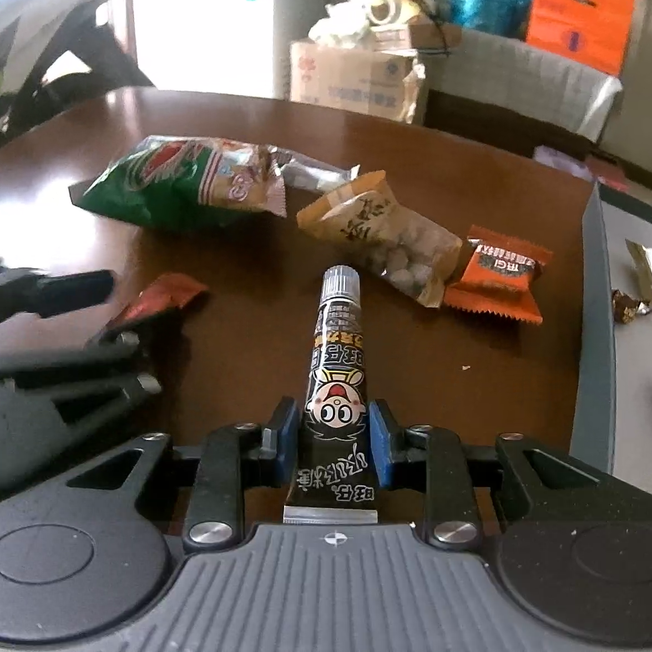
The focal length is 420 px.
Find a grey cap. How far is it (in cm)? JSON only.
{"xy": [340, 279], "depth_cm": 20.6}
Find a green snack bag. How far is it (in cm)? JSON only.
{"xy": [173, 182], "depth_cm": 22.3}
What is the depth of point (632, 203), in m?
0.279
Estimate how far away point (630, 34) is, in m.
1.226
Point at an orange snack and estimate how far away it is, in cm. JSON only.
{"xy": [503, 267], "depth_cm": 22.0}
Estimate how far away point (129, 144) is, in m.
0.378
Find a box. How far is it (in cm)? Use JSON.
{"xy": [580, 19], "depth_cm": 107.9}
